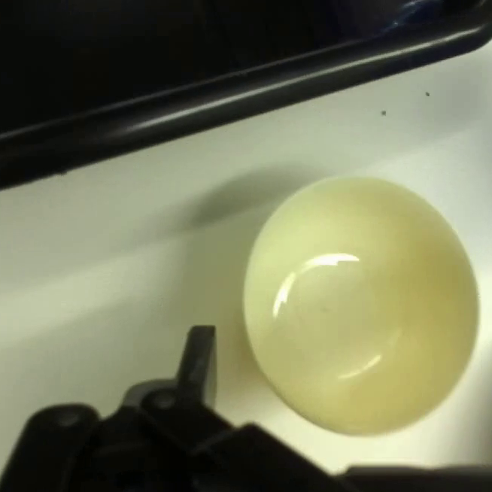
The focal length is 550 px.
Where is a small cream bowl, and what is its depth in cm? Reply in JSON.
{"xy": [363, 301], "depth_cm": 20.8}
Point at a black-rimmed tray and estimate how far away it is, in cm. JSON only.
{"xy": [223, 98], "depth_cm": 17.7}
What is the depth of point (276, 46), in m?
0.213
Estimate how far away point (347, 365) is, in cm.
20.3
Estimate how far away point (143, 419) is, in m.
0.111
